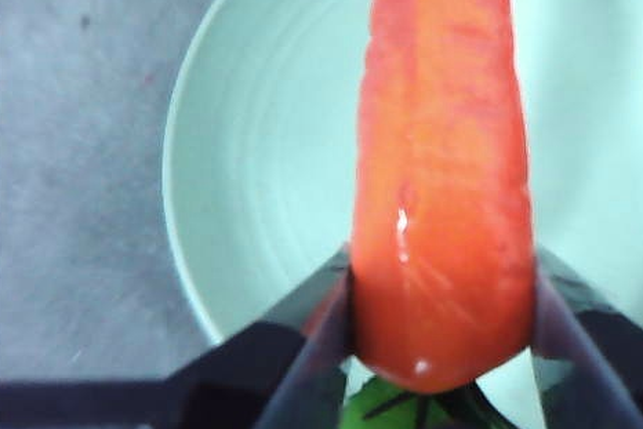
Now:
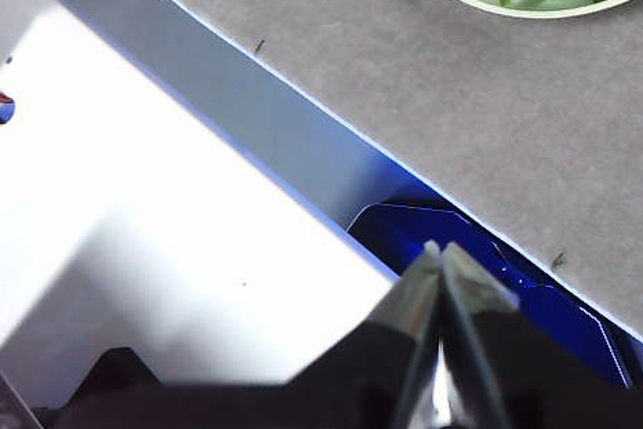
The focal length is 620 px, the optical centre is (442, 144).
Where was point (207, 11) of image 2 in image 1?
out of view
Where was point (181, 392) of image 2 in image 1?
on the gripper
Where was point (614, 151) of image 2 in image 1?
out of view
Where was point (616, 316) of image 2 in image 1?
out of view
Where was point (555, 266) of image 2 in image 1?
out of view
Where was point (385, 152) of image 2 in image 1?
out of view
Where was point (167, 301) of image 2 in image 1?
out of view
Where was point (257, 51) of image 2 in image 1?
out of view
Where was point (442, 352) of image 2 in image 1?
on the gripper
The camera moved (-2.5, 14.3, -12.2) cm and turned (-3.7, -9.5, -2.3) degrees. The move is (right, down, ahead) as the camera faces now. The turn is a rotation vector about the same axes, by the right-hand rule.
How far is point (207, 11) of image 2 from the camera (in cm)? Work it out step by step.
Same point in image 1: out of view, so can't triangulate
Depth by eye ≈ 40.1 cm
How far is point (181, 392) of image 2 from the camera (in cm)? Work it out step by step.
Same point in image 1: it moves with the camera, so can't triangulate
Depth by eye ≈ 5.7 cm
